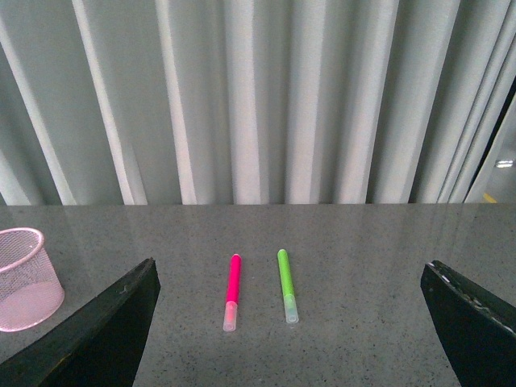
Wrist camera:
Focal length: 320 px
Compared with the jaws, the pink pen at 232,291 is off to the left.
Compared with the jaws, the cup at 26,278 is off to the left.
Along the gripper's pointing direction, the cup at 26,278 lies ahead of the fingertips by nineteen centimetres.
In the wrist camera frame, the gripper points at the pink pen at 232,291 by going down.
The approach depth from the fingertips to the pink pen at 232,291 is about twenty-four centimetres.
